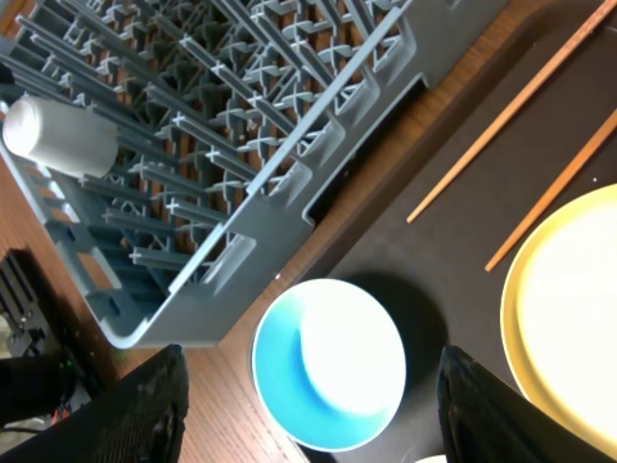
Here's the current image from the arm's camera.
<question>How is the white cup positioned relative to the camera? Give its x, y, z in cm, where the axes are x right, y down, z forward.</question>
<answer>[-23.7, -9.0, 39.1]</answer>
